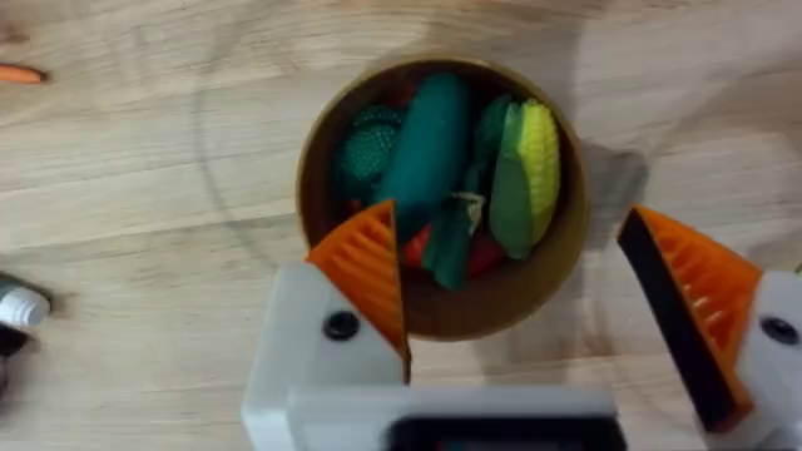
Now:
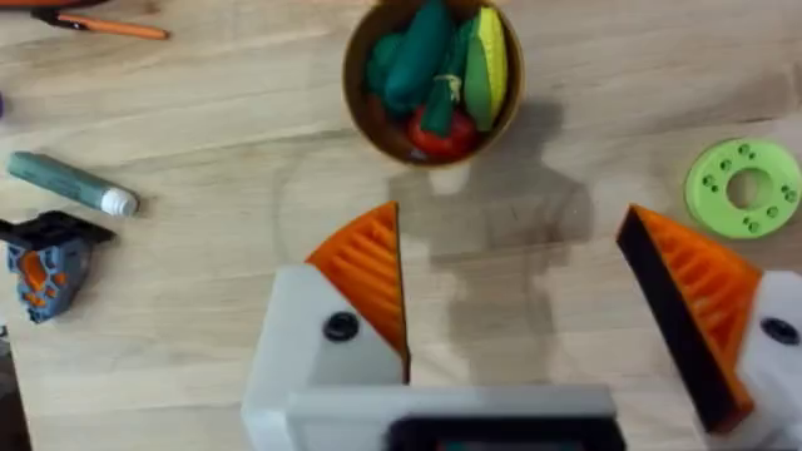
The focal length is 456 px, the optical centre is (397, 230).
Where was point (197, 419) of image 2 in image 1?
out of view
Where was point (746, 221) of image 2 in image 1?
out of view
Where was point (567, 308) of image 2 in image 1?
hidden
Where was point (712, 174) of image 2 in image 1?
out of view
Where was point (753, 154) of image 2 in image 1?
out of view
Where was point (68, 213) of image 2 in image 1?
out of view
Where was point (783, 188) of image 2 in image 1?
out of view
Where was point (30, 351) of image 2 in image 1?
out of view
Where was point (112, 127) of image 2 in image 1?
out of view
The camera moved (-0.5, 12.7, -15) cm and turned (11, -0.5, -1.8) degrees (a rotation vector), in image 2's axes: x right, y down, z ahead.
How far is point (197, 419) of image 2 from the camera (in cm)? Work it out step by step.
In image 1: out of view, so can't triangulate
Depth by eye ≈ 47.4 cm
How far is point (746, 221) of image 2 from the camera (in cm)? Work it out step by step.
In image 1: out of view, so can't triangulate
Depth by eye ≈ 40.9 cm
